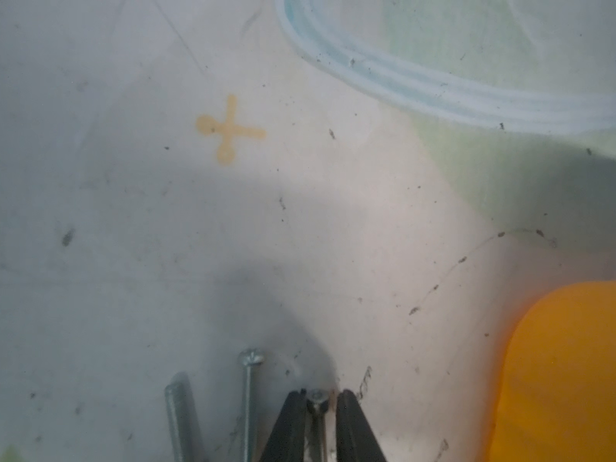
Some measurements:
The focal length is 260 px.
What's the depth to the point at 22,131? The camera is separated from the point at 22,131 by 90 millimeters.
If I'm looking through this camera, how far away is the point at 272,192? The point at 272,192 appears at a camera distance of 100 millimeters.
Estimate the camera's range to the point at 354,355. From the lens, the point at 354,355 is about 98 millimeters away.
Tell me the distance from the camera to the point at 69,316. In camera coordinates, the point at 69,316 has a depth of 87 millimeters.
